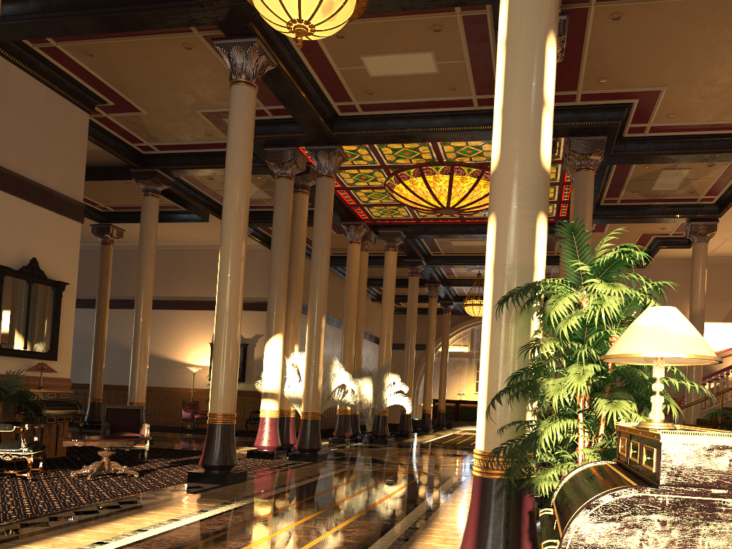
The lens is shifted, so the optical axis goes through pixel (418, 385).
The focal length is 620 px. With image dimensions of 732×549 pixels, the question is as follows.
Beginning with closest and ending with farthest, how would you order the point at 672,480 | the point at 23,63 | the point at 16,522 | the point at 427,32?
the point at 672,480 → the point at 16,522 → the point at 427,32 → the point at 23,63

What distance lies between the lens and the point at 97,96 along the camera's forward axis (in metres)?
10.7

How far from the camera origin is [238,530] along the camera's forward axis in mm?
5417

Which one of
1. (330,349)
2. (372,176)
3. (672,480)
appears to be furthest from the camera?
(330,349)

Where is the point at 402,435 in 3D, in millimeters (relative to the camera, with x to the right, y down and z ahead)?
(-397, 1650, 20320)

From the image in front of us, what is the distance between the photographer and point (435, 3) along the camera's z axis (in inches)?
289

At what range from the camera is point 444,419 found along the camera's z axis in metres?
28.5

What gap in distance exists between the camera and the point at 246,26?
314 inches

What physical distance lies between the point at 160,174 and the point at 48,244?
13.1ft

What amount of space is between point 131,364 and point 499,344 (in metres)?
11.7

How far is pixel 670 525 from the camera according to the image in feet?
5.33

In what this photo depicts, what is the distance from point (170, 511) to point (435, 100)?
7719 mm

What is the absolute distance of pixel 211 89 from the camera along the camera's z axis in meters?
10.3

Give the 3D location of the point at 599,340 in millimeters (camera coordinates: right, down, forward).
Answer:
(861, -209, 2911)

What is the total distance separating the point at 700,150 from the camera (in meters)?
11.2

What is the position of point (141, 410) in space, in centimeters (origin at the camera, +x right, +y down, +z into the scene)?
(-468, 44, 1065)

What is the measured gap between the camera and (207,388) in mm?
21092

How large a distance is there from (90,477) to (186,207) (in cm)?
1019

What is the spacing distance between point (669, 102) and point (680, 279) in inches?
458

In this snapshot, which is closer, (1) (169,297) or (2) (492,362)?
(2) (492,362)

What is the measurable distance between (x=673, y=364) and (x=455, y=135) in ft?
31.2

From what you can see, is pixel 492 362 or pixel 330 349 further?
pixel 330 349

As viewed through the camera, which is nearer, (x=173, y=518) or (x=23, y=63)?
(x=173, y=518)
